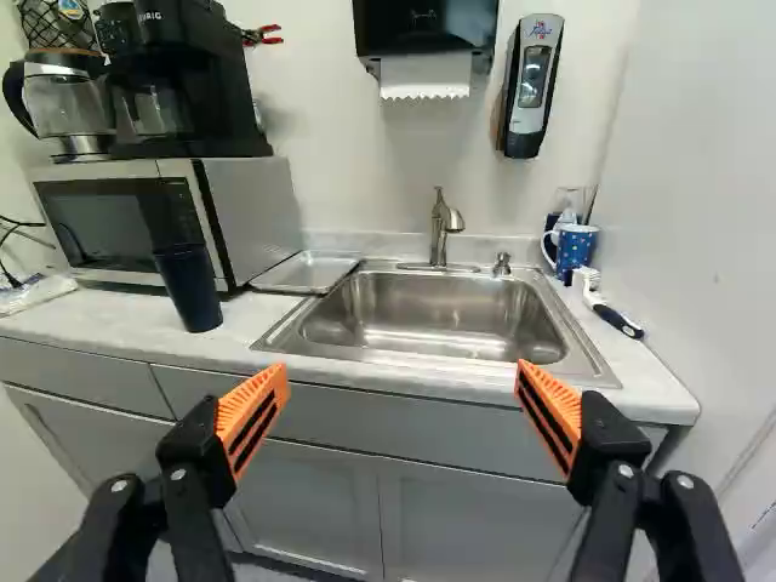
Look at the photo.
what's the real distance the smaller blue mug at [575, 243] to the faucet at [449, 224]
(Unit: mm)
It comes to 354 millimeters.

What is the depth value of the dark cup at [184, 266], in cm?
Looks like 52.7 centimeters.

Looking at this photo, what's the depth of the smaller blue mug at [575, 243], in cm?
Maybe 75.0 centimeters.

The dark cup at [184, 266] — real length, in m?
around 0.171 meters

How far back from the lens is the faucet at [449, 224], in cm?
Depth: 66.7 centimeters.

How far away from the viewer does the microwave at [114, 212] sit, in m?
0.656 meters.

